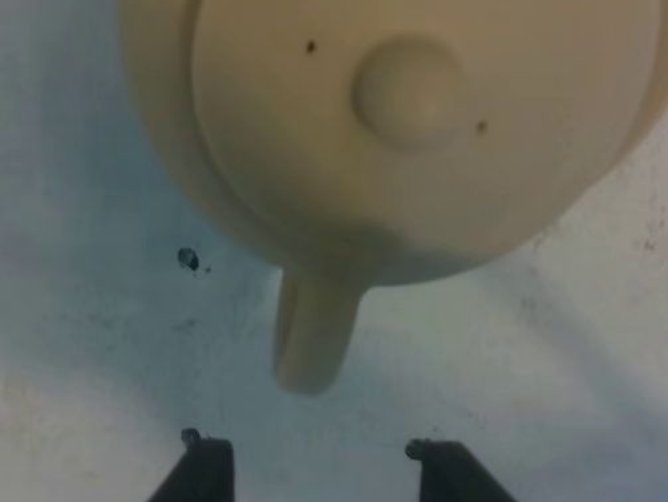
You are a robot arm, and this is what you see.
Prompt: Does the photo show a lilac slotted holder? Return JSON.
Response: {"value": false}

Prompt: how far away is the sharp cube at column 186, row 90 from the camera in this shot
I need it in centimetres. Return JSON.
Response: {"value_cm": null}

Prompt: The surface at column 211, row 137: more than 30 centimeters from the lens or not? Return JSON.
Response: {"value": false}

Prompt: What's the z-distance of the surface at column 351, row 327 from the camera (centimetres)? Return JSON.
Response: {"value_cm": 14.1}

